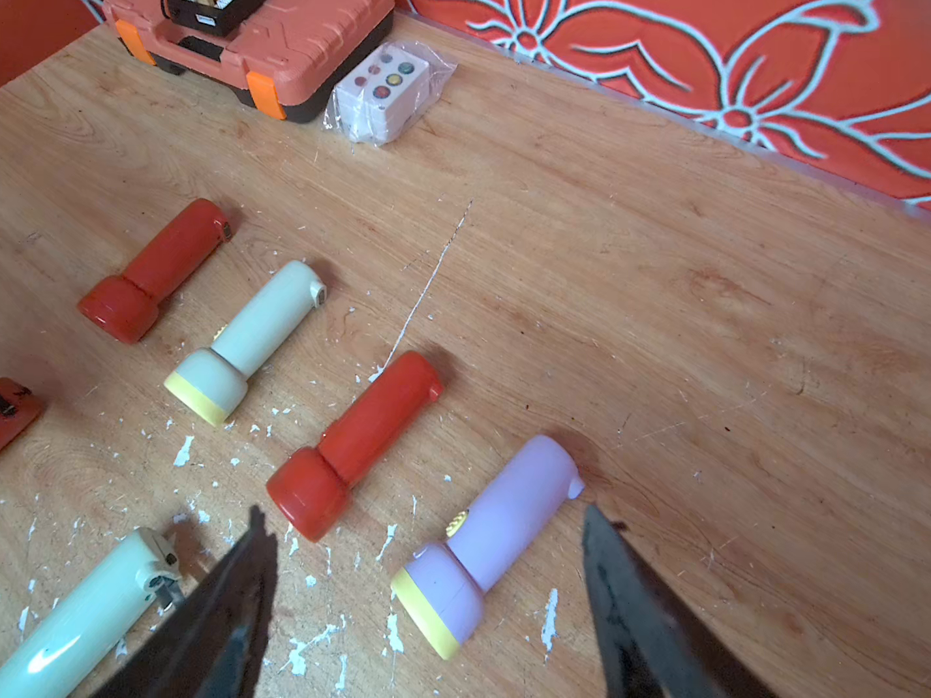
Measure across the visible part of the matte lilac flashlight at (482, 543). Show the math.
Real size ≈ 12.0 cm
Opposite edges: (416, 624), (562, 448)
Apparent size = √((562 - 416)² + (624 - 448)²) = 229 px
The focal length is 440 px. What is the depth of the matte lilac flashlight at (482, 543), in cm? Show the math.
Depth = focal length · real size / apparent size = 440 · 12.0 / 229 = 23.1 cm
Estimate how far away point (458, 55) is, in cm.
50.7
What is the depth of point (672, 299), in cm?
34.9
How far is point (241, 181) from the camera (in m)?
0.427
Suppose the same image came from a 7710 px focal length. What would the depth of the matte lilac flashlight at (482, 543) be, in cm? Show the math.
Depth = focal length · real size / apparent size = 7710 · 12.0 / 229 = 404.0 cm
